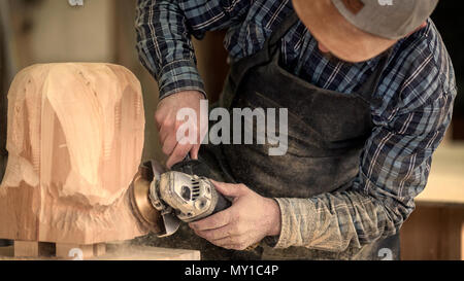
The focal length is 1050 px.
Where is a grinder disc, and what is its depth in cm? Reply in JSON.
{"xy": [144, 206], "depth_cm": 186.7}
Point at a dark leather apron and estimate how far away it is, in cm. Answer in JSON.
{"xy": [306, 152], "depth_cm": 203.3}
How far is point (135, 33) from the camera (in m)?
1.94
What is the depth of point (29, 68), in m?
1.82
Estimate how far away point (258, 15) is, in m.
2.06
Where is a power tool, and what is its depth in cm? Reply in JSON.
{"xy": [172, 197], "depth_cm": 181.1}
